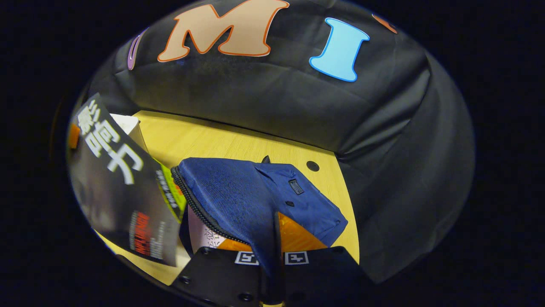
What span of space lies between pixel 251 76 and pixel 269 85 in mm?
62

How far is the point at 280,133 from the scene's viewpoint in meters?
0.517

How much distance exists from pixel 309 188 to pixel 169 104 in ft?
2.130

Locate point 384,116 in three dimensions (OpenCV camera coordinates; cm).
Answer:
(43.9, -18.1, 38.2)

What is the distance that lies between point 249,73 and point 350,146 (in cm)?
49.6

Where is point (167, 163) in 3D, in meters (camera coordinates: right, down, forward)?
(-0.310, 0.021, 0.314)

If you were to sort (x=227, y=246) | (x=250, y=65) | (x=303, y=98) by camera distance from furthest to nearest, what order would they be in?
(x=303, y=98) > (x=250, y=65) > (x=227, y=246)

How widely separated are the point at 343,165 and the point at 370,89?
0.421m

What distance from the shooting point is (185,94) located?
0.388 meters

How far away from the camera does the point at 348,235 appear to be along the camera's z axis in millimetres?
270

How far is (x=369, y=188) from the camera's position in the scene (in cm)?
59.5

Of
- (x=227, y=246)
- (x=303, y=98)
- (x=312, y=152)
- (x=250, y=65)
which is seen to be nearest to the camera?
(x=227, y=246)

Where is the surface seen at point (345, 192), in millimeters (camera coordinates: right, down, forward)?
(245, 137, 404)

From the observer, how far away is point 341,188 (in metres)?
0.417

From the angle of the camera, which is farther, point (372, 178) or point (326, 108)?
point (372, 178)

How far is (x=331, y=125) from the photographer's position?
458mm

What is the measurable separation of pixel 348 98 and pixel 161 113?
0.827 m

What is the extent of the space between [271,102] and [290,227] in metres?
0.412

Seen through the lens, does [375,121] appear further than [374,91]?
Yes

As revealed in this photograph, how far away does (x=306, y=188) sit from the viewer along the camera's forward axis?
0.327 meters

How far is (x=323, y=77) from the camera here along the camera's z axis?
326 mm

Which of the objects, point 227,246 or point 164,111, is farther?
point 164,111

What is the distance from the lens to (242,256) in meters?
0.061
